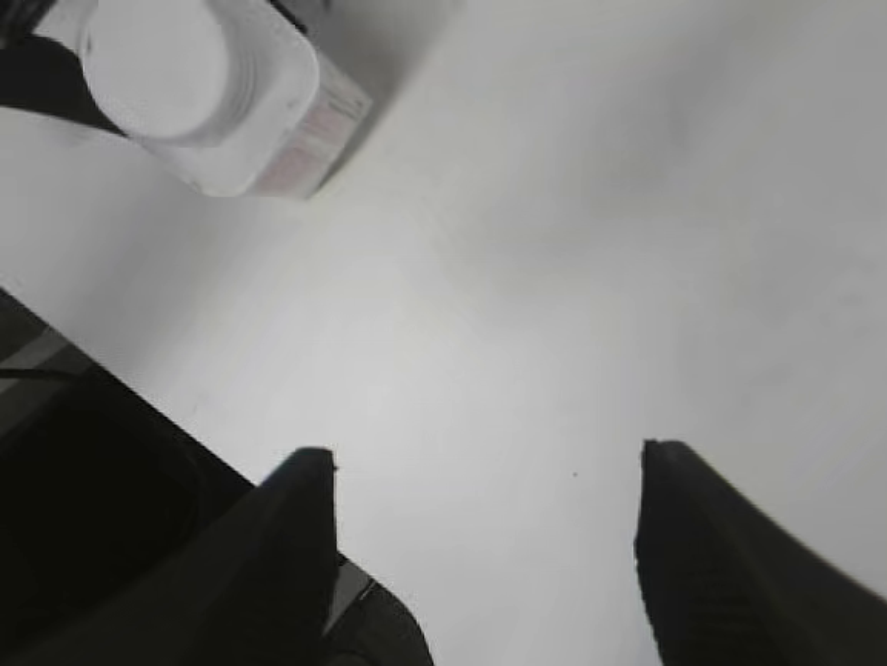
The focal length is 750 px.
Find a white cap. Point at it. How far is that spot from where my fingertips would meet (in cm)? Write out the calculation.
Where the fingertips would meet: at (488, 499), depth ≈ 12.1 cm
White cap: at (165, 68), depth ≈ 19.2 cm
Ahead = object depth - fingertip depth = 19.2 - 12.1 = 7.1 cm
Right of the fingertips ≈ -8.2 cm
Down from the fingertips ≈ -9.4 cm
Distance = √(ahead² + right² + down²) = √(7.1² + (-8.2)² + (-9.4)²) = 14.4 cm
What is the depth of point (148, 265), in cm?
32.8
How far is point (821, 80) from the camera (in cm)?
30.3
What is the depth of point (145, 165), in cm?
32.1
